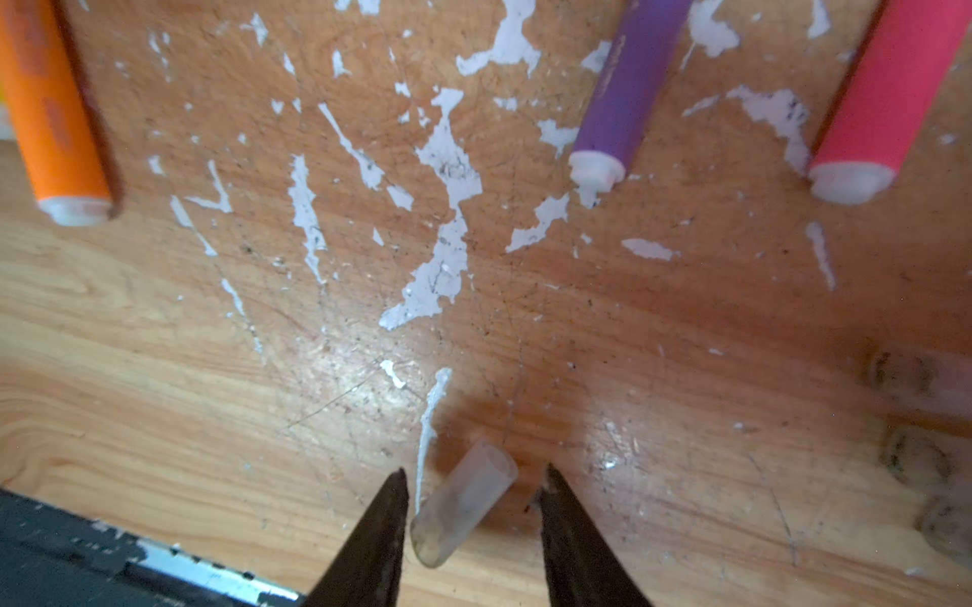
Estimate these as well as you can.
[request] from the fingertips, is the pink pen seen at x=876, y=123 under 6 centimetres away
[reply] Nope
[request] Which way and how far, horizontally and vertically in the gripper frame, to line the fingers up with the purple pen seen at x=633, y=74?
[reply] To center the purple pen seen at x=633, y=74 on the tool axis, the gripper moves 4.1 centimetres to the right and 9.5 centimetres up.
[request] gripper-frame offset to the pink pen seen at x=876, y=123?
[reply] Measured from the fingertips in gripper coordinates, the pink pen seen at x=876, y=123 lies 9.7 centimetres to the right, 8.5 centimetres up and 2.7 centimetres forward.
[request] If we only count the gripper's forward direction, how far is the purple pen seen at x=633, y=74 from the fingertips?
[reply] Estimated 3.7 centimetres.
